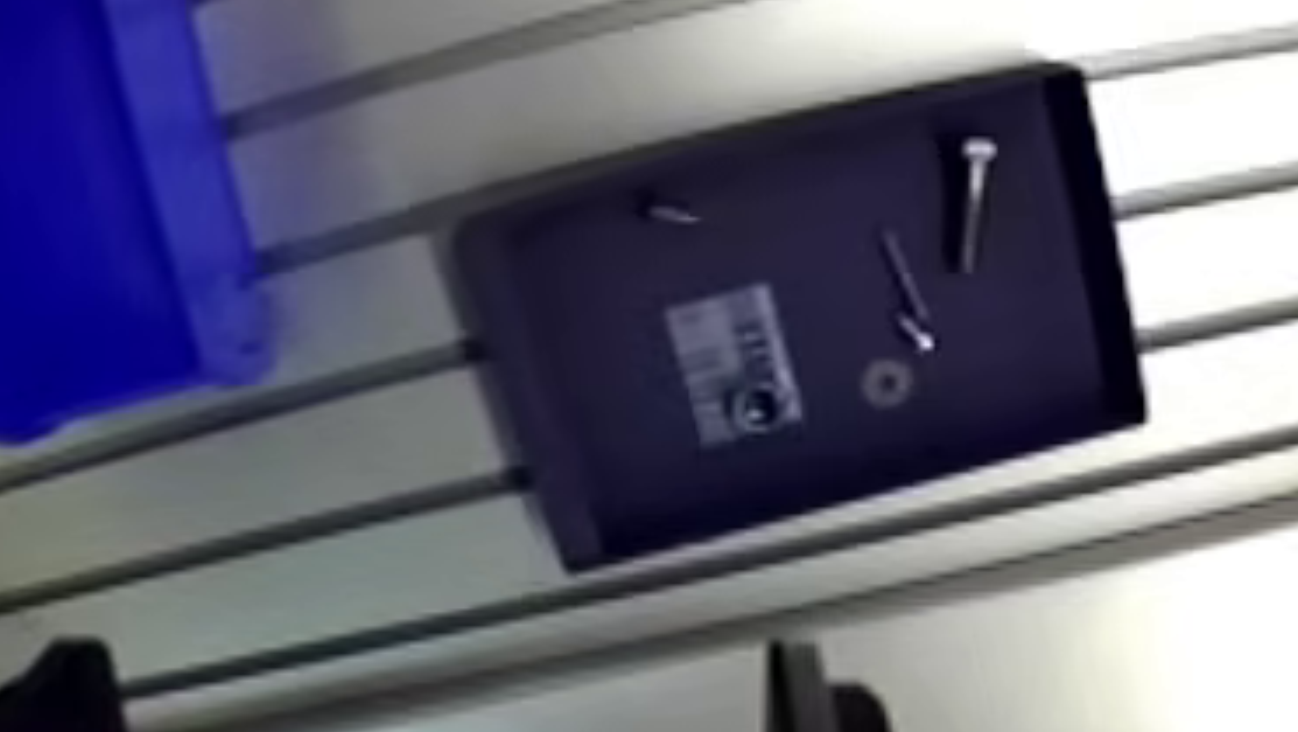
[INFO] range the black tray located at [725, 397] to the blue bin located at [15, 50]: 285 mm
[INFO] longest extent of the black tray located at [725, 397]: 212 mm
